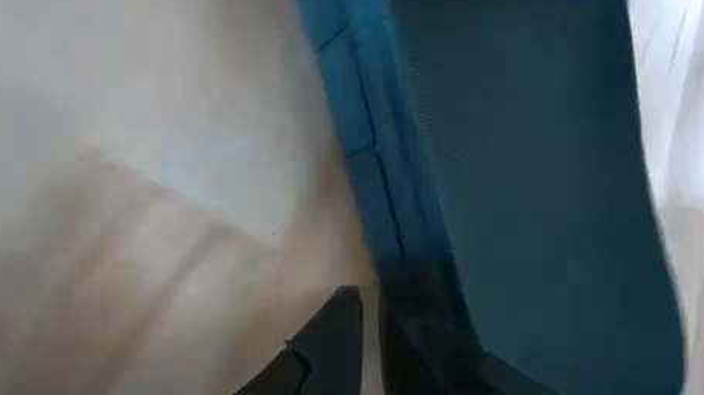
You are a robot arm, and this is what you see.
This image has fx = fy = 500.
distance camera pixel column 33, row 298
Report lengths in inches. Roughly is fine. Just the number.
3
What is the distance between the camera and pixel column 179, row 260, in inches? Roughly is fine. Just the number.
4
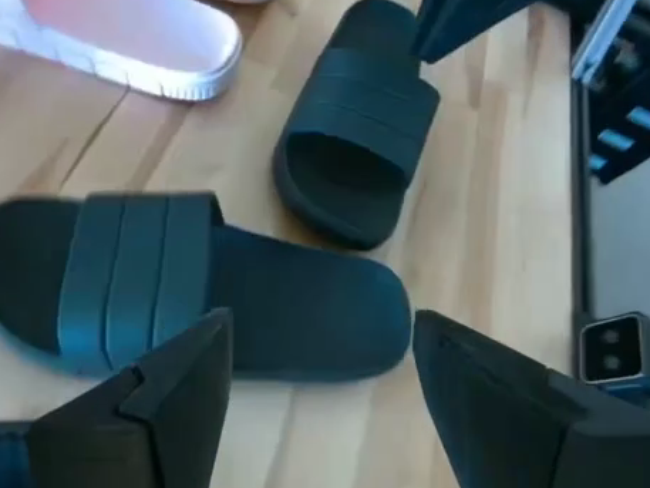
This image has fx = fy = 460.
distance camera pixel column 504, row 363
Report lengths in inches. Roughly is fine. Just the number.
3
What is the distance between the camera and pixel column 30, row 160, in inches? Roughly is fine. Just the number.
10
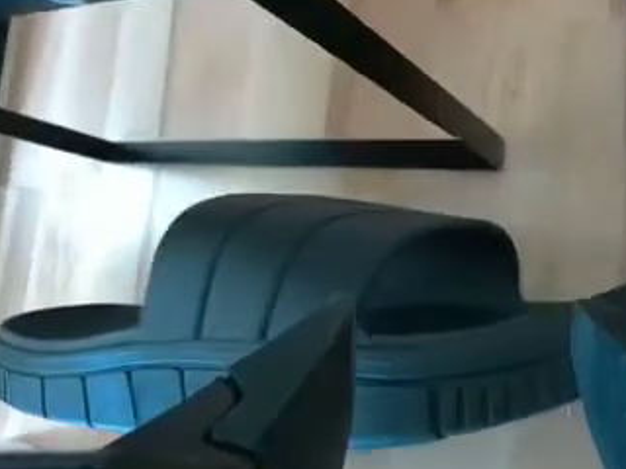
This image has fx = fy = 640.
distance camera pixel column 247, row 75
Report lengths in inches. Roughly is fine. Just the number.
11
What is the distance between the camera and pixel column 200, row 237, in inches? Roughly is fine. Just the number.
6
